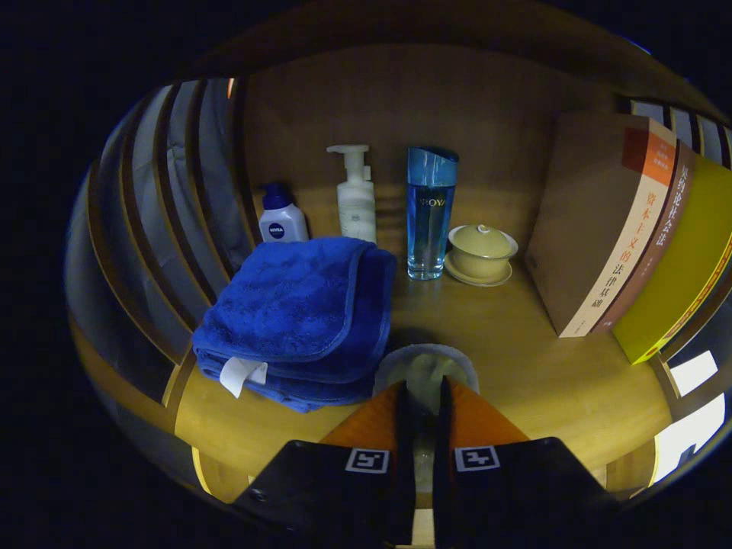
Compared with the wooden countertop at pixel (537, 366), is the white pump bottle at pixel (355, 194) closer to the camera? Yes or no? No
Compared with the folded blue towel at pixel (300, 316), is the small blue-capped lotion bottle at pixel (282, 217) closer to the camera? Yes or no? No
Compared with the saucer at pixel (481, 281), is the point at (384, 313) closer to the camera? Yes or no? Yes
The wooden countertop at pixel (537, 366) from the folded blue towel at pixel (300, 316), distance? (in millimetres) 234mm or so.
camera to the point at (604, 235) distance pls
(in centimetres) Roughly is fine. Estimated at 15cm.
